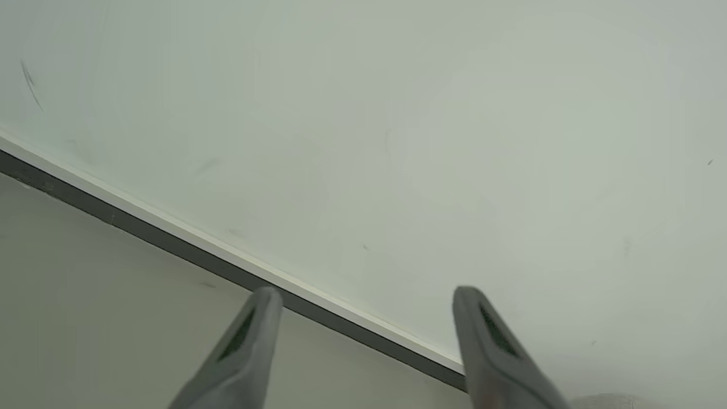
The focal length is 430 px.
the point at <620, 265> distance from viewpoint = 28 inches
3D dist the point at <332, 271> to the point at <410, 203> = 7 inches
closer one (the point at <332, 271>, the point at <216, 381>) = the point at <216, 381>
